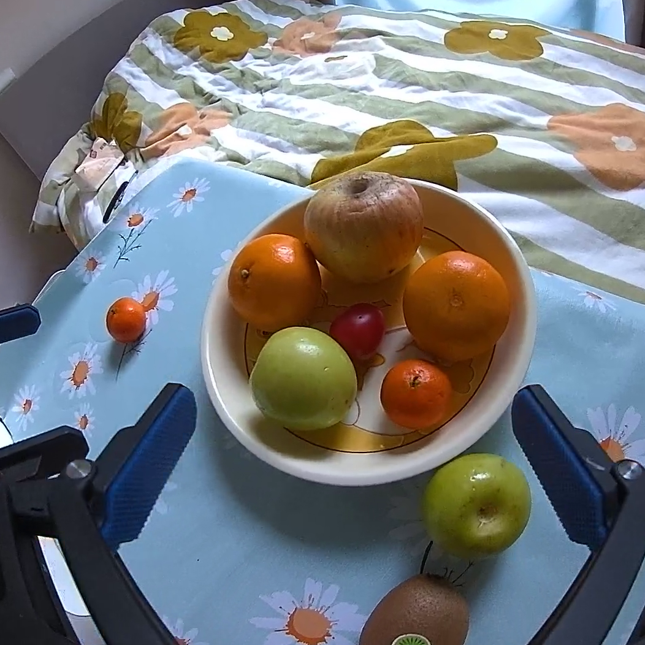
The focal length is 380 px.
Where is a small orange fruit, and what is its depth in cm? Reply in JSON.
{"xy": [273, 282], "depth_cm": 20.9}
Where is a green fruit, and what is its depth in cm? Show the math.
Position in the image: (303, 379)
Edges: (259, 354), (350, 405)
Apparent span = √((350 − 259)² + (405 − 354)²) = 104 px
Real span ≈ 5.1 cm
Distance = focal length × real span / apparent span = 380 × 5.1 / 104 = 18.6 cm
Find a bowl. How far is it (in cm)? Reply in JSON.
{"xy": [365, 449], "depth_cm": 18.8}
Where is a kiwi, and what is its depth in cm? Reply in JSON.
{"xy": [419, 595], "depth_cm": 12.5}
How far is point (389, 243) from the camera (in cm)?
20.5
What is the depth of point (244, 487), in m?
0.20
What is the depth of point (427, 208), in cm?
25.1
